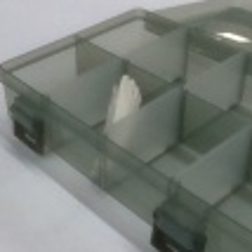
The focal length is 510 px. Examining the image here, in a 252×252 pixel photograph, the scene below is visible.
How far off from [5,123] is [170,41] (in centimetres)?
12.5

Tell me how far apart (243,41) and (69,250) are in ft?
0.82

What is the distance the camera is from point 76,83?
0.994 feet

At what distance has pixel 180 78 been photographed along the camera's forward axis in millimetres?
381

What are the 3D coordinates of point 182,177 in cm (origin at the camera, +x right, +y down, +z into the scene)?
(2.5, 2.3, 23.8)

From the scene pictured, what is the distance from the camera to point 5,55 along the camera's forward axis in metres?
0.41

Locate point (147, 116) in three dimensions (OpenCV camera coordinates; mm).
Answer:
(11, -6, 283)

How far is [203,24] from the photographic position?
0.43 m

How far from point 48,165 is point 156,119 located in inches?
2.74

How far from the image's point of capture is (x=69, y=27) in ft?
1.49

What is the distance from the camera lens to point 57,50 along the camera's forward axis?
34.3 centimetres

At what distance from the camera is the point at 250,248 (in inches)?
8.45

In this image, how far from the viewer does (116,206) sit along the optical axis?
0.915ft

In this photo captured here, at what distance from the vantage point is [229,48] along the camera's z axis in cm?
34.7

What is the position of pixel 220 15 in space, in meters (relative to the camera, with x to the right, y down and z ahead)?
(0.082, -0.097, 0.453)
